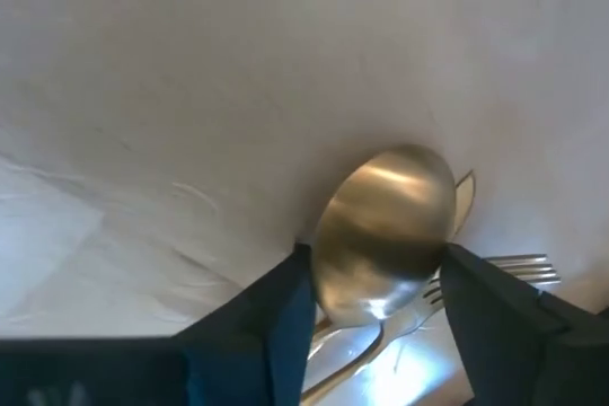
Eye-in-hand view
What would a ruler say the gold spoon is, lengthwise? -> 5.6 cm
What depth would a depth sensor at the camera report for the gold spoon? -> 9.4 cm
